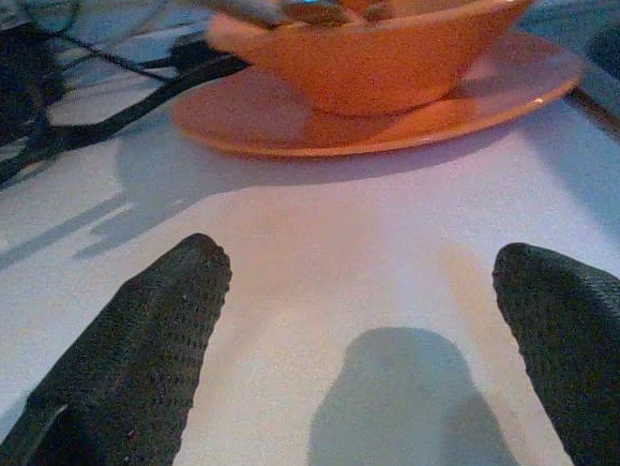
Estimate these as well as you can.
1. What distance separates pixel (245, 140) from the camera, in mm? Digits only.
220
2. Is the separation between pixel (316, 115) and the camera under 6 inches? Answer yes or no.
no
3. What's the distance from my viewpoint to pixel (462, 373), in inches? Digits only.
4.3
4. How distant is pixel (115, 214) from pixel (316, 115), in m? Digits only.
0.119
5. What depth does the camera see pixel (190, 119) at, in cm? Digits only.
25.1
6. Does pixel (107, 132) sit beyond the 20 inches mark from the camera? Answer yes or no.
no
